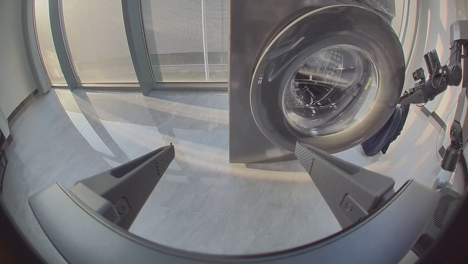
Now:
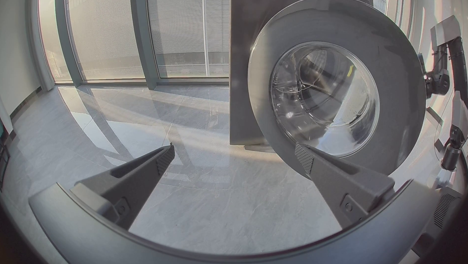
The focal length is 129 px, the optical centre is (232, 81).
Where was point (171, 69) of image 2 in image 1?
[167, 71]
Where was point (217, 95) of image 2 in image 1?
[216, 102]
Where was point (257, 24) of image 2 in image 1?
[266, 27]
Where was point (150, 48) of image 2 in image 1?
[144, 50]
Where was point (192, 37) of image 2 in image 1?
[190, 37]
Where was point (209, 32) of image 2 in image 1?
[209, 32]
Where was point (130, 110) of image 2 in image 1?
[123, 118]
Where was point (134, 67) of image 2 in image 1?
[128, 71]
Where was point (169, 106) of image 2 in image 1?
[164, 115]
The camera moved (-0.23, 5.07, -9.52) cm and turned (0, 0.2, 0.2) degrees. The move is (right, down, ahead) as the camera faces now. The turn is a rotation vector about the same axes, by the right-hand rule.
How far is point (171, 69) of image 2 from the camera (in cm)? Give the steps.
Same point in image 1: (167, 71)
Lens distortion: small
With the camera's turn undone = (167, 71) rotated by (0, -0.2, -0.2) degrees = (166, 71)
Parallax in x = 166 − 171 = -5 px, too small to triangulate
Depth by eye ≈ 126.1 cm
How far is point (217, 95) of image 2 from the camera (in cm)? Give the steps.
Same point in image 1: (216, 102)
Lens distortion: small
With the camera's turn undone = (216, 102) rotated by (0, -0.2, -0.2) degrees = (216, 102)
Parallax in y = 102 − 95 = 7 px, too small to triangulate
Depth by eye ≈ 113.4 cm
